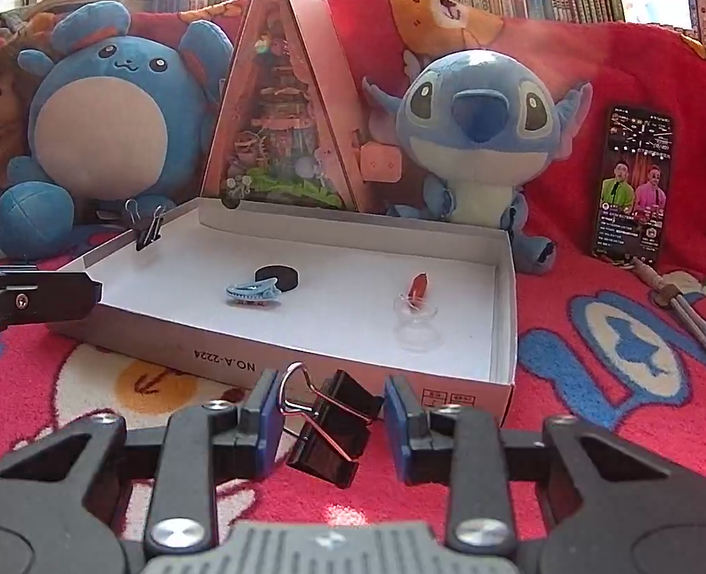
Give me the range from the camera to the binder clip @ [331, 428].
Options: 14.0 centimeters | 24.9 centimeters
14.0 centimeters
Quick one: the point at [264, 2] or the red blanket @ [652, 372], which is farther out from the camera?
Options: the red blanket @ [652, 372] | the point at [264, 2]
the point at [264, 2]
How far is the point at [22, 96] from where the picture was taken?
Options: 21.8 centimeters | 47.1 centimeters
47.1 centimeters
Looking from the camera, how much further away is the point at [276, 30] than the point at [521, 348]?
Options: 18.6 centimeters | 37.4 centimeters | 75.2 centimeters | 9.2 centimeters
9.2 centimeters
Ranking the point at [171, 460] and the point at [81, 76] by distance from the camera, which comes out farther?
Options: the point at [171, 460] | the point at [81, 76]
the point at [81, 76]
